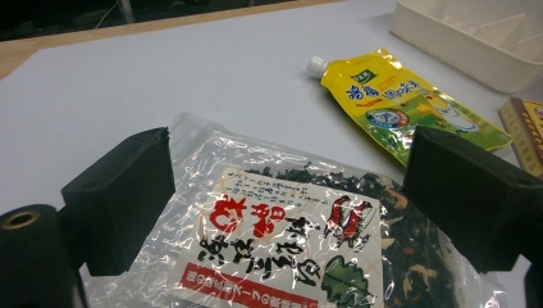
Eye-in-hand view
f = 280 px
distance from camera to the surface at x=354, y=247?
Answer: The camera depth at the surface at x=354, y=247 is 17.3cm.
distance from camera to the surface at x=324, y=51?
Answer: The camera depth at the surface at x=324, y=51 is 39.7cm.
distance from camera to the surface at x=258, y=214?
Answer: The camera depth at the surface at x=258, y=214 is 18.6cm.
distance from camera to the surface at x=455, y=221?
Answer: The camera depth at the surface at x=455, y=221 is 7.7cm.
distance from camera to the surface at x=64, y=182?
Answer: The camera depth at the surface at x=64, y=182 is 20.7cm.
